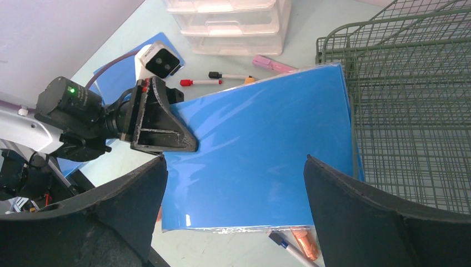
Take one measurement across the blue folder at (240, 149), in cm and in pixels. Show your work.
Real size ≈ 21.4 cm
Edge pixels: (164, 154), (352, 143)
Size in the image = sqrt((352 - 164)^2 + (154 - 143)^2) = 188 px
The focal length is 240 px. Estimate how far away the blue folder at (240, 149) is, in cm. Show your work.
Distance = focal length * real size / size in the image = 240 * 21.4 / 188 = 27.3 cm
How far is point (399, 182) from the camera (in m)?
0.389
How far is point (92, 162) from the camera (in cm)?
57.0
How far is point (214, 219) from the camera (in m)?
0.252
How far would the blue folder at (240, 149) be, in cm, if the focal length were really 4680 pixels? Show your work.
Distance = focal length * real size / size in the image = 4680 * 21.4 / 188 = 532.7 cm
